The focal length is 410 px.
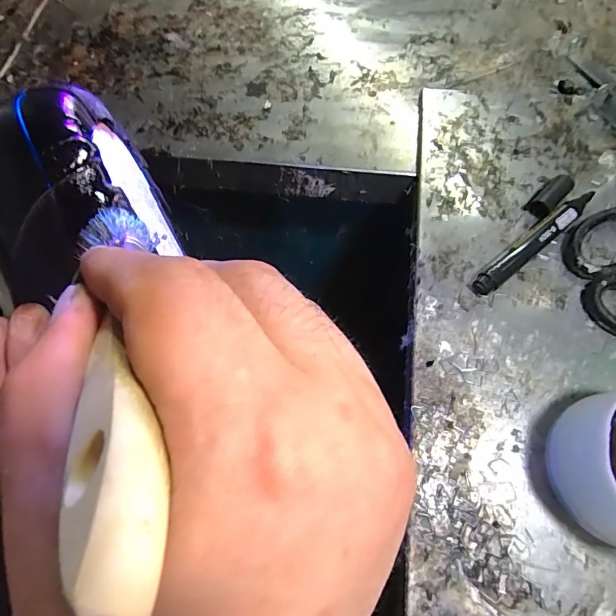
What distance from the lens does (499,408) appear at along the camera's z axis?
11.19 inches

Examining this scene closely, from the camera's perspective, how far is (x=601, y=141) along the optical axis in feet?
1.225

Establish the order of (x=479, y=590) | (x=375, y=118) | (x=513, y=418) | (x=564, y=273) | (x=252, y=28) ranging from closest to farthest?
(x=479, y=590) < (x=513, y=418) < (x=564, y=273) < (x=375, y=118) < (x=252, y=28)

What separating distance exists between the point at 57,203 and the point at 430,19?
1.484 ft

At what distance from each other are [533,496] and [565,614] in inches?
2.47

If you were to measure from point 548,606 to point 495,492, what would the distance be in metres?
0.064

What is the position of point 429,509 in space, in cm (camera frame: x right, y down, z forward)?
(7.5, 12.7, 25.7)

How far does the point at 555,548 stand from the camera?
25.0cm

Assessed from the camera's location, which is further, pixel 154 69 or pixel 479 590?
pixel 154 69

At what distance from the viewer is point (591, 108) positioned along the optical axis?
0.387m

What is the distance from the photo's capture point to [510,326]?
0.306 meters

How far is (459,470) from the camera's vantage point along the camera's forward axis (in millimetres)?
267

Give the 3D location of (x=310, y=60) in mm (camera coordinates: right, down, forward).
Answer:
(1, -245, 425)

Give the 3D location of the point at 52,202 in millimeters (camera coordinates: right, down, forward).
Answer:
(-98, -40, 155)

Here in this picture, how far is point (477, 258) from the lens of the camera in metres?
0.328

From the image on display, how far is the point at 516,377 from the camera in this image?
11.52 inches

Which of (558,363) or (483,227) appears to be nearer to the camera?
(558,363)

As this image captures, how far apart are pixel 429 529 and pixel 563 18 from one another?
0.514 m

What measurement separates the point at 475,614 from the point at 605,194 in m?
0.327

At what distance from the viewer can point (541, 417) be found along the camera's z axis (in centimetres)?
28.3

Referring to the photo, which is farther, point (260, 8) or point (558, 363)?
point (260, 8)

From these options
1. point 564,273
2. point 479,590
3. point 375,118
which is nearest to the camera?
point 479,590

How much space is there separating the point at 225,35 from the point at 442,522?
48.5 cm
